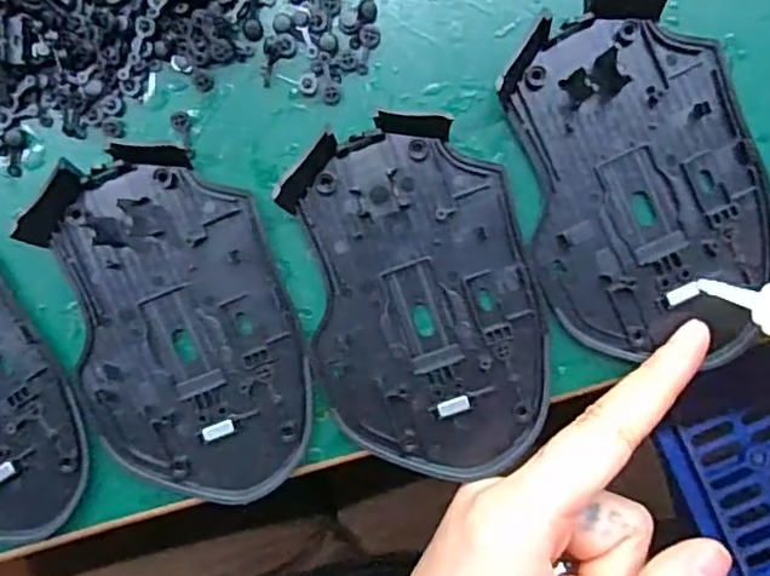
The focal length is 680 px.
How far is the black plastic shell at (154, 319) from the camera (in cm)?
21.8
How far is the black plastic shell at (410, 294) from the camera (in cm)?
21.6
